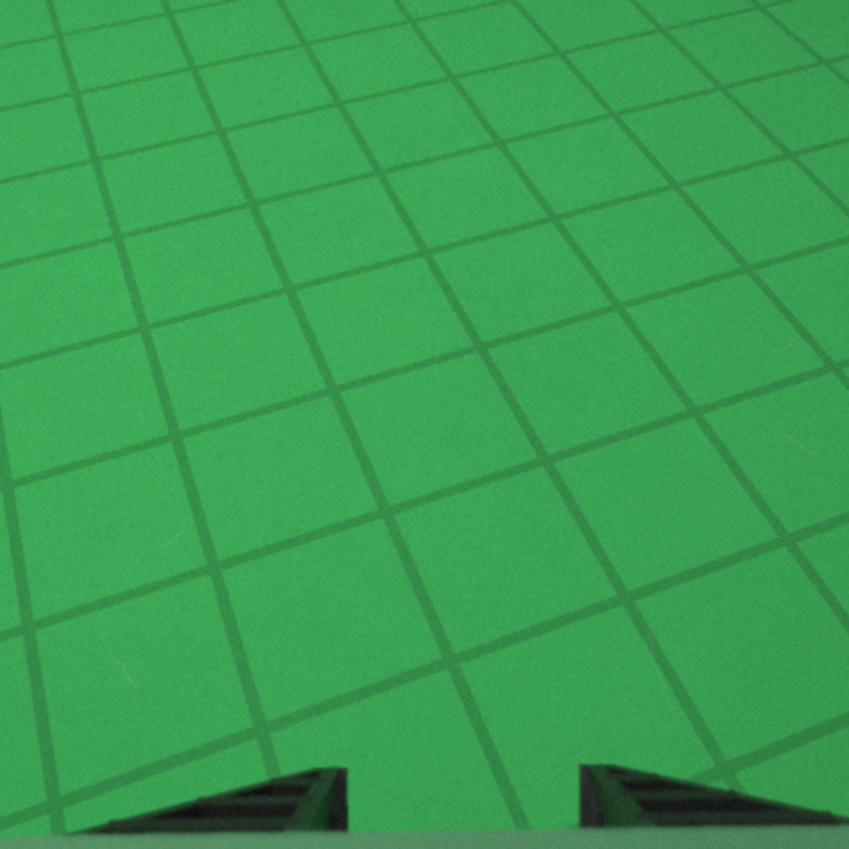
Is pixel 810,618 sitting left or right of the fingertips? right
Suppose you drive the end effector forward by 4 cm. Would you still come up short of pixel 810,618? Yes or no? yes
